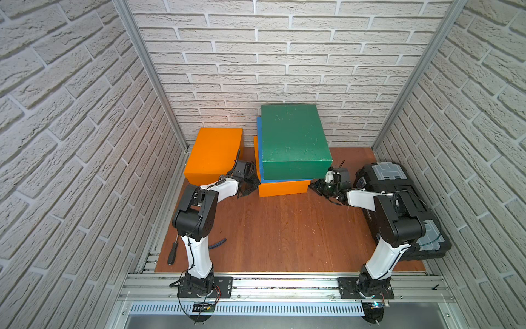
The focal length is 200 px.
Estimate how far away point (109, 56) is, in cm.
67.1
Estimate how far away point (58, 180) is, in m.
0.508
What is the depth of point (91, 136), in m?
0.600
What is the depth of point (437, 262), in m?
0.805
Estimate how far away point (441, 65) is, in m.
0.786
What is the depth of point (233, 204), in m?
0.986
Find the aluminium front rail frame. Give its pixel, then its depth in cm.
(275, 295), 74.9 cm
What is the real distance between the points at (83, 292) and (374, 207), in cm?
89.1
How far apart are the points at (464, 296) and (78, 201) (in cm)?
128.8
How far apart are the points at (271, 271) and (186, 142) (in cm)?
89.0
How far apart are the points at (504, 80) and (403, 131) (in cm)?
44.7
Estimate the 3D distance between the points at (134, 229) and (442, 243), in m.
1.167
